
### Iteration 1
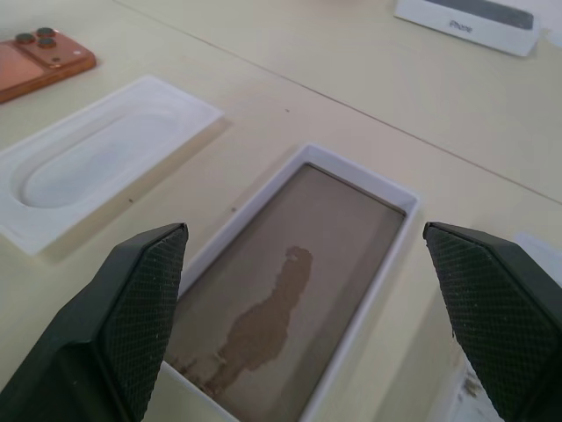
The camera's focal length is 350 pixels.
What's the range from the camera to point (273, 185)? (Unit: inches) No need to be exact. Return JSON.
{"result_in": 9}

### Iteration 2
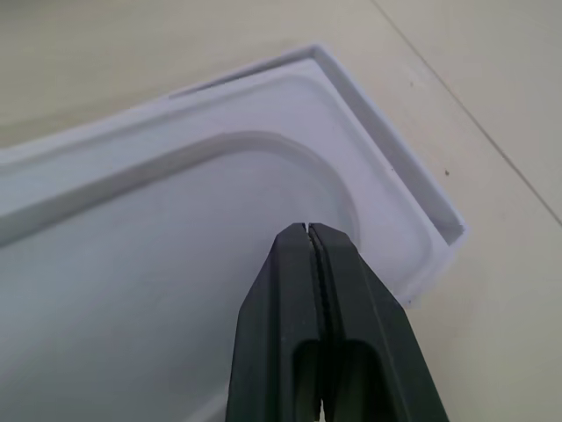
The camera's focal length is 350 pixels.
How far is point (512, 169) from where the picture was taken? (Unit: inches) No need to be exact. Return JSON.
{"result_in": 6}
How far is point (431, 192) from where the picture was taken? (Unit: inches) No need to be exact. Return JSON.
{"result_in": 5}
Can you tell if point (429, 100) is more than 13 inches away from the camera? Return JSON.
{"result": false}
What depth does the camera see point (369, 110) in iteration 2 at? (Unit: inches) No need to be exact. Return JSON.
{"result_in": 5}
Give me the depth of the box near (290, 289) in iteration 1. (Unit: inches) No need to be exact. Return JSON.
{"result_in": 8}
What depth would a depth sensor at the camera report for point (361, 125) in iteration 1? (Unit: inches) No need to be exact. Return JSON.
{"result_in": 11}
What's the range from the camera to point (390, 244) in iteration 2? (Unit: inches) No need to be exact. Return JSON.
{"result_in": 5}
